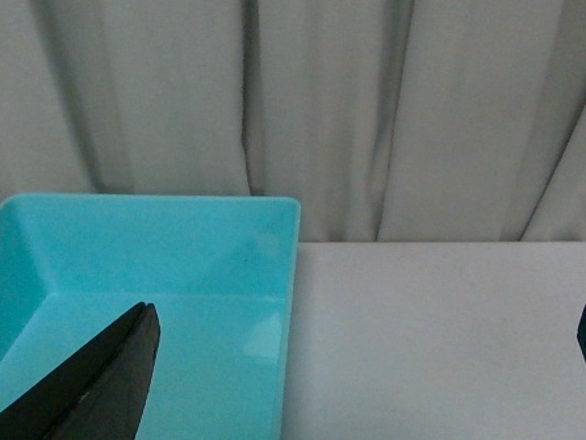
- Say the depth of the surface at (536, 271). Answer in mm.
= 499
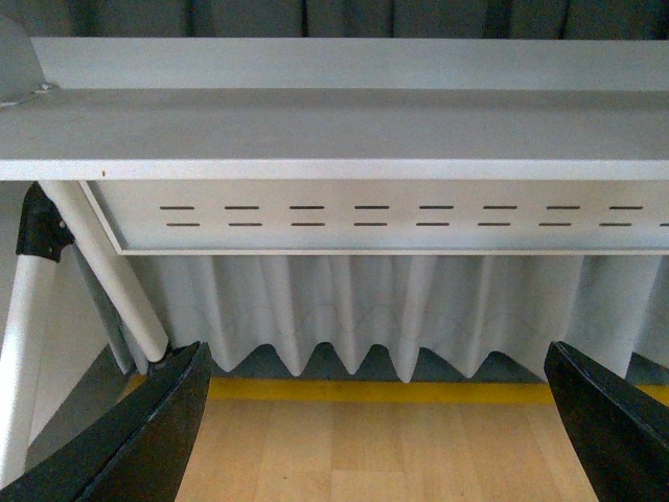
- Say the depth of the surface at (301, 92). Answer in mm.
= 522
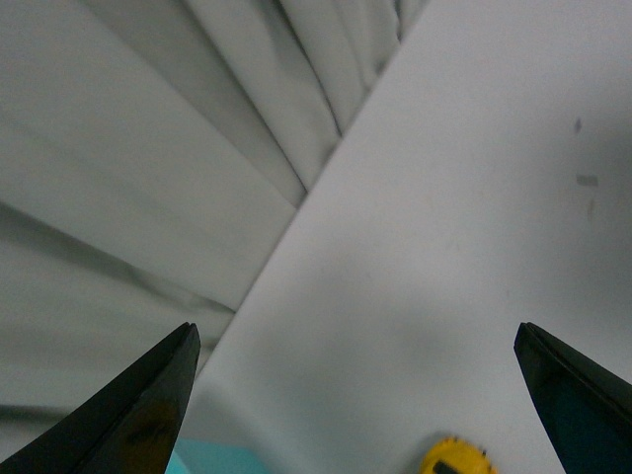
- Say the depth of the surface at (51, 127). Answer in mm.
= 208
